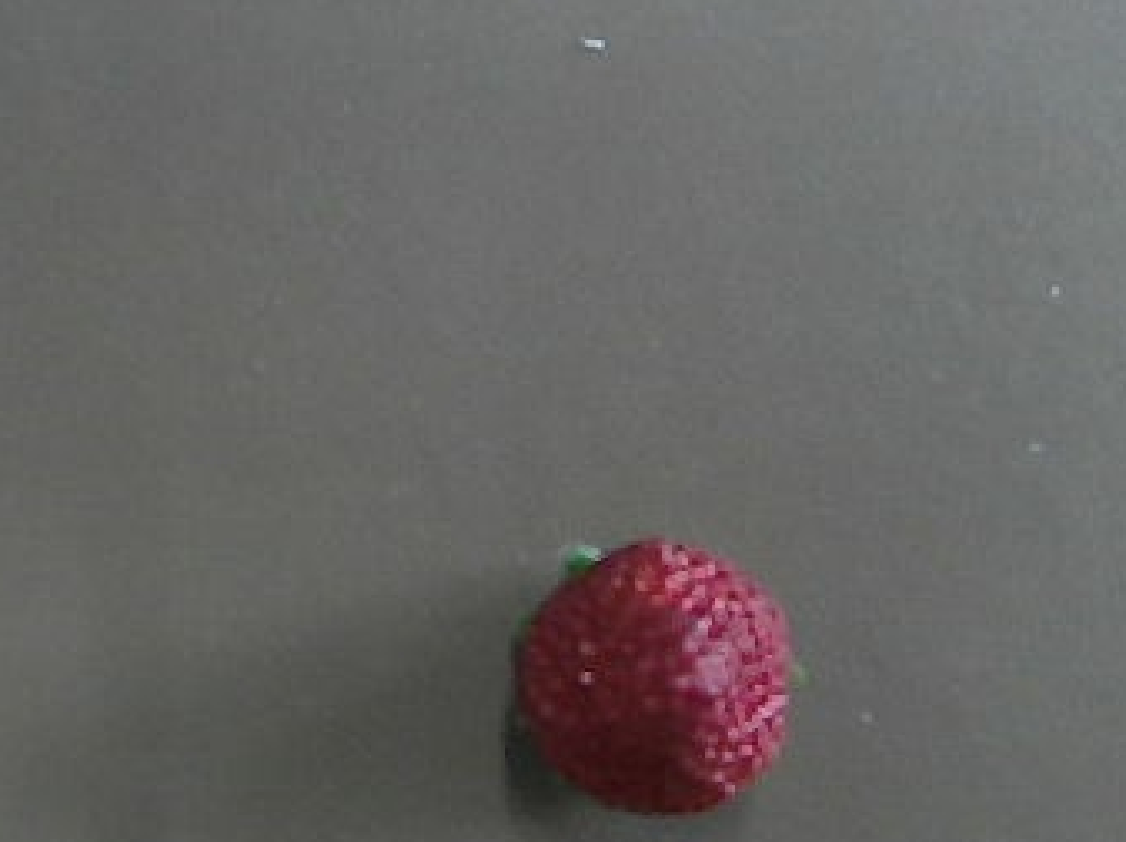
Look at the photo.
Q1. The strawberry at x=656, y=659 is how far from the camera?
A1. The strawberry at x=656, y=659 sits about 17.2 centimetres away.

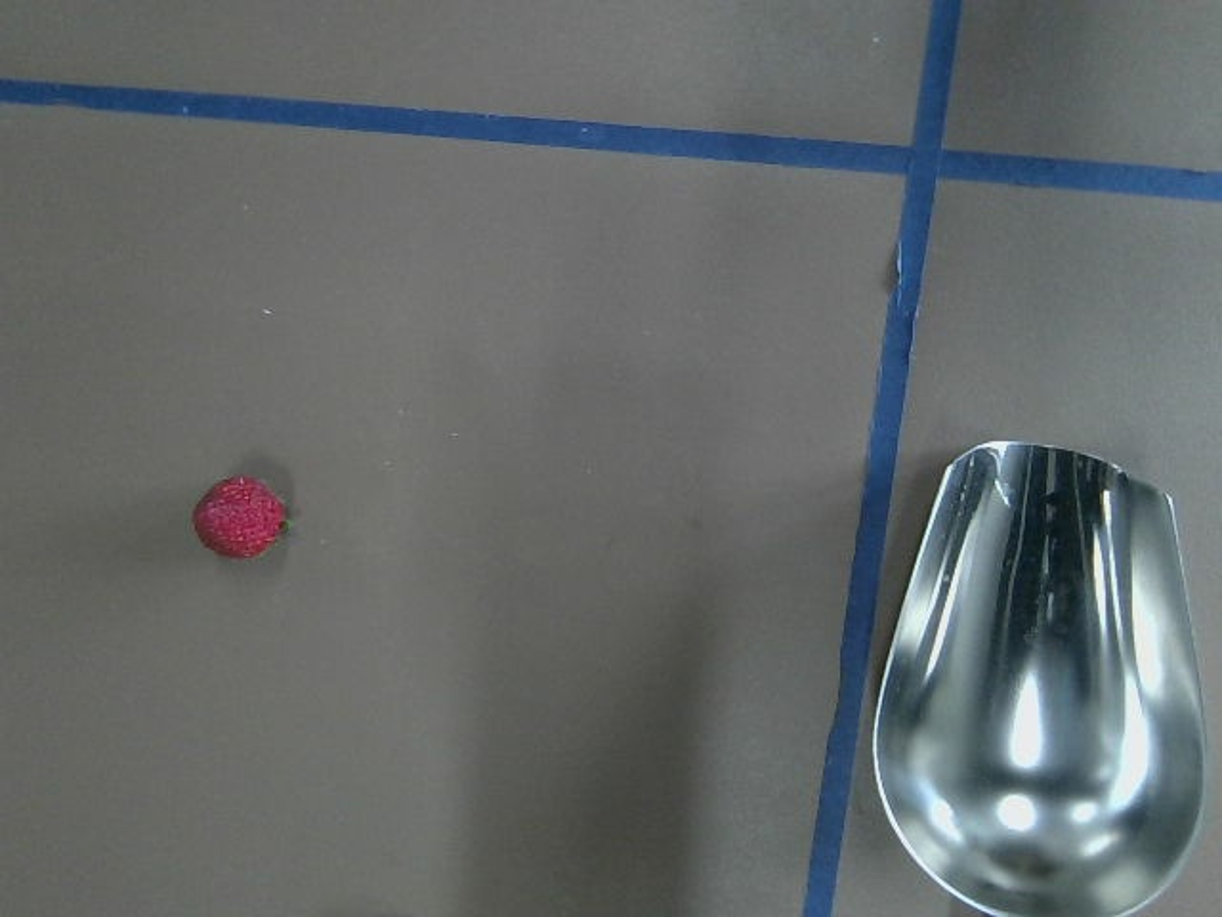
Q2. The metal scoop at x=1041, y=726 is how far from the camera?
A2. The metal scoop at x=1041, y=726 sits about 28.6 centimetres away.

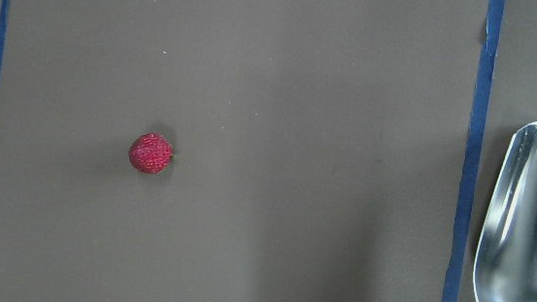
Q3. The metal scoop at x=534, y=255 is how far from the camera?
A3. The metal scoop at x=534, y=255 sits about 28.3 centimetres away.

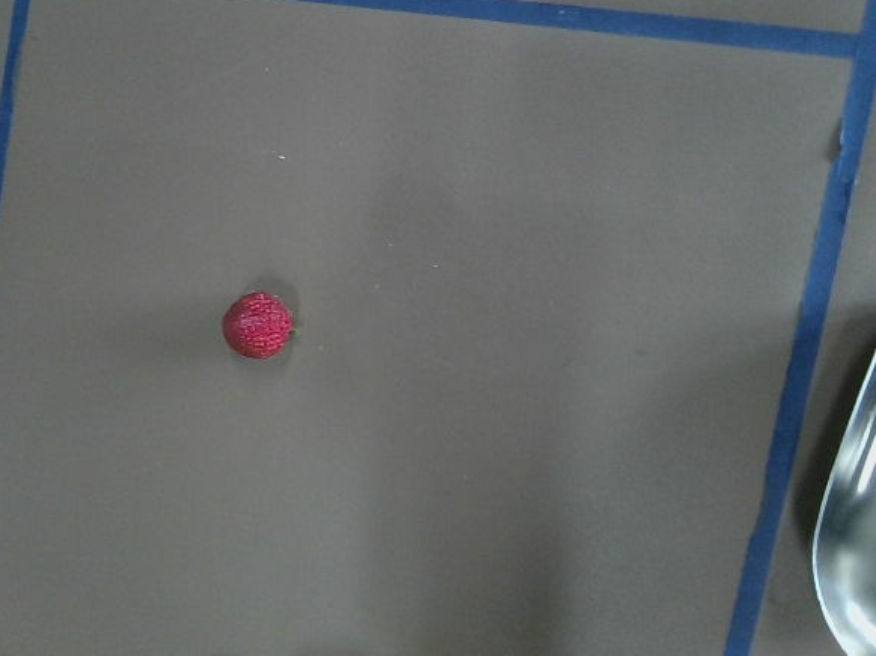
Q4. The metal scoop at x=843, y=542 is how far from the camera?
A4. The metal scoop at x=843, y=542 sits about 26.8 centimetres away.

